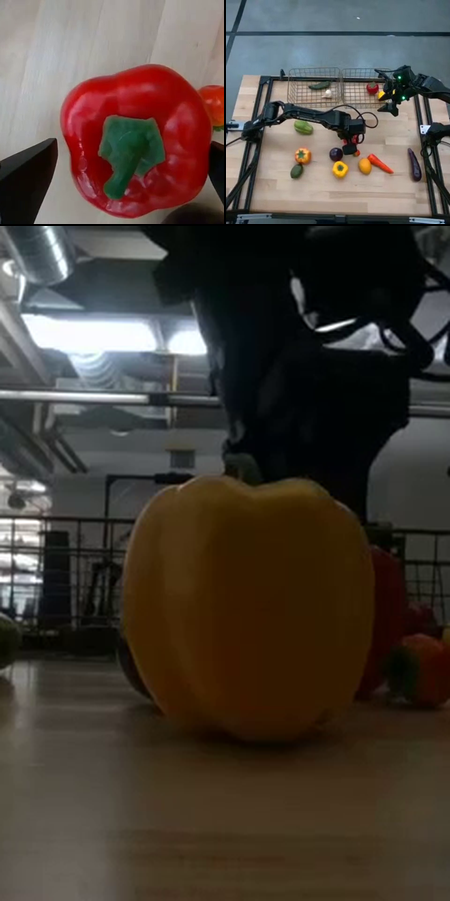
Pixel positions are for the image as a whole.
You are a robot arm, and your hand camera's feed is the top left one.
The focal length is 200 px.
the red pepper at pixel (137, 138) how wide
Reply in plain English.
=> That'd be about 67 millimetres.
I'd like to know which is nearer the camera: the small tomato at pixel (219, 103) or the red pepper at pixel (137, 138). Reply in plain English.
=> Looks like the red pepper.
